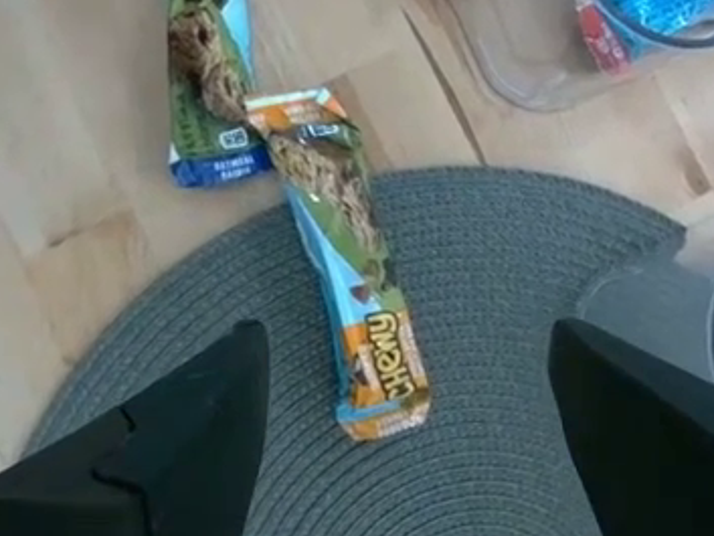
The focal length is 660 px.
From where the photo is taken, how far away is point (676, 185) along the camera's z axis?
0.920 ft

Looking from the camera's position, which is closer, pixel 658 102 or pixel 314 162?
pixel 314 162

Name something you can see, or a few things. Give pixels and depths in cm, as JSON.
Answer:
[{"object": "orange-ended bar", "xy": [359, 306], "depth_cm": 24.0}, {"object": "blue bar", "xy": [203, 33], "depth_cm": 24.1}]

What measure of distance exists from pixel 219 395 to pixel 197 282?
0.592ft

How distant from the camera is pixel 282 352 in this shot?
25.5 cm

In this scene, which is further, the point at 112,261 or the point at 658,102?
the point at 658,102

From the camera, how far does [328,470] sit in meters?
0.26

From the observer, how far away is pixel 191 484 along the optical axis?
7.0cm

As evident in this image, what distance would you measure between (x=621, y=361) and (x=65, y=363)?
21.7 centimetres

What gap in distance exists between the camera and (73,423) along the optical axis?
0.25 meters

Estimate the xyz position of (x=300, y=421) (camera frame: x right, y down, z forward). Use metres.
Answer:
(-0.022, 0.059, 0.255)

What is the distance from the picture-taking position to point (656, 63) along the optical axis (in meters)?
0.28

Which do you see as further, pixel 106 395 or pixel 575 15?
pixel 575 15

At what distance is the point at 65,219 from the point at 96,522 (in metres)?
0.22

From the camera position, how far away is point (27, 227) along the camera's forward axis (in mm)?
249

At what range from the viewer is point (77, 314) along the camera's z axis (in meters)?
0.25

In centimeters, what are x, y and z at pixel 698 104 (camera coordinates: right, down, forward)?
(15.0, -7.2, 28.3)

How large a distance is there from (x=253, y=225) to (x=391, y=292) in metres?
0.06
